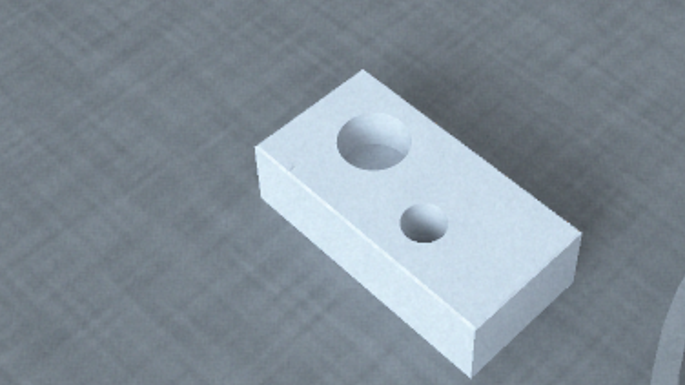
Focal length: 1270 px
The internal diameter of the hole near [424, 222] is 9 mm.
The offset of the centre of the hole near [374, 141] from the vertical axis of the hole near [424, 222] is 23 mm.
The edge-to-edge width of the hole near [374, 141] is 15 mm.
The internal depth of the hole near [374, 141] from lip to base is 10 mm.
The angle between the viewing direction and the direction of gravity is 37 degrees.
